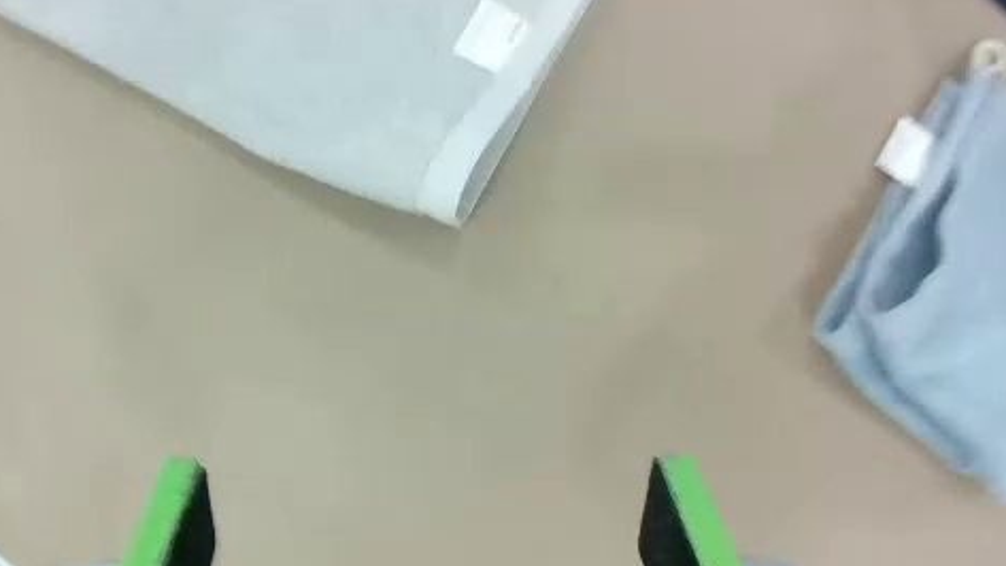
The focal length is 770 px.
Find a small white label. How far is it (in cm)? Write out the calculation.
Position in the image: (496, 28)
Edge pixels: (469, 23), (514, 51)
Size in the image = sqrt((514 - 469)^2 + (51 - 23)^2) = 53 px
Physical size ≈ 2.6 cm
Depth = focal length * physical size / size in the image = 770 * 2.6 / 53 = 37.8 cm
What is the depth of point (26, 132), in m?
0.402
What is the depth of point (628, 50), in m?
0.355
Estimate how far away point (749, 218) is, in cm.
35.4
